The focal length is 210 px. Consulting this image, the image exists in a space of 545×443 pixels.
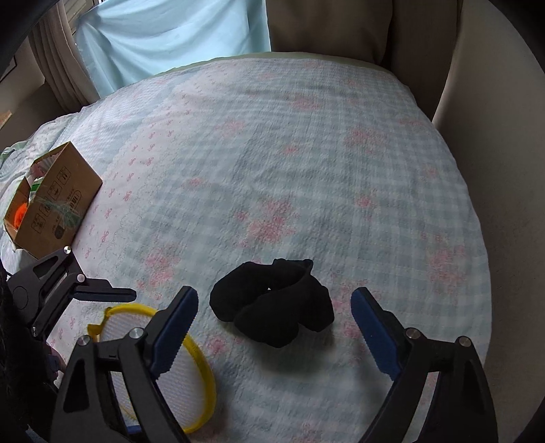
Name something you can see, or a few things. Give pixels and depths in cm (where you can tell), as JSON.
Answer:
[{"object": "cardboard box", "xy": [57, 197]}, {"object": "window", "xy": [73, 15]}, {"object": "black sock", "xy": [272, 306], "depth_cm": 10.1}, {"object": "bed", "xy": [306, 153], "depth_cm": 20.5}]

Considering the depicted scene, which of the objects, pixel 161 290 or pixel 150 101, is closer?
pixel 161 290

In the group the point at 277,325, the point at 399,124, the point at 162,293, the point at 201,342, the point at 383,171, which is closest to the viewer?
the point at 277,325

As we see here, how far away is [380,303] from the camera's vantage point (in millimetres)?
128

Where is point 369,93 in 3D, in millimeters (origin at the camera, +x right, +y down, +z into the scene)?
(160, -230, 264)

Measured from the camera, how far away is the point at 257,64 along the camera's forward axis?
37.6cm

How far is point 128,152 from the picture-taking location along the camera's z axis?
276mm

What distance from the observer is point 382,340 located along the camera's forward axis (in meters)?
0.07

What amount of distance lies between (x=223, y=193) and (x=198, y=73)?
46.5cm

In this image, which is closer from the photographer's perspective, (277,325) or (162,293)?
(277,325)

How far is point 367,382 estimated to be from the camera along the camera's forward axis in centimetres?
10.2

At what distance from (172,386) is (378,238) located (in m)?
0.18

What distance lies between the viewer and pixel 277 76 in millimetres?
322

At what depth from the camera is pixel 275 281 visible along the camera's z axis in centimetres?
11.1

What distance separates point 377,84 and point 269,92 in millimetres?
209

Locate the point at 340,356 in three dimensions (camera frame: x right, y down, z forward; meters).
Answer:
(0.044, 0.081, 0.115)

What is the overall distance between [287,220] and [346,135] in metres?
0.13

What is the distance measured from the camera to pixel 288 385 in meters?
0.11
